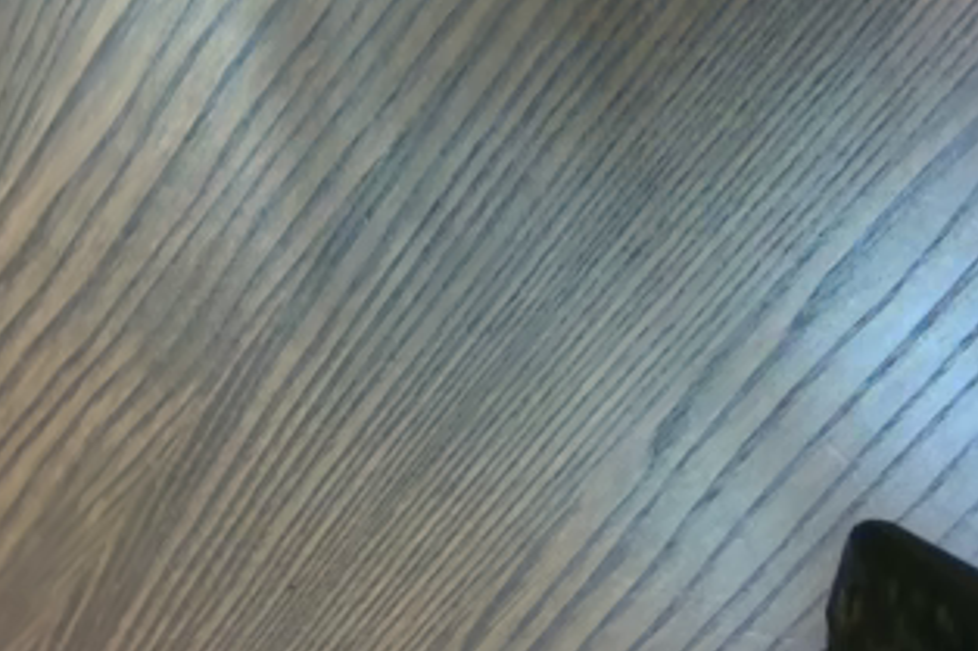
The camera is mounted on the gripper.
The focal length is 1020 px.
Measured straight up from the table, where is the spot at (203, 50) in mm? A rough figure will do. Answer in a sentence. Relative to the table, the height of the spot at (203, 50) is 0 mm.
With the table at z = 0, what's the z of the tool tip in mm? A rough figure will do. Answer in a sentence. To bring its tips level with the table, the hand must descend 150 mm.
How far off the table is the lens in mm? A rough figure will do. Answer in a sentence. The camera is 227 mm above the table.
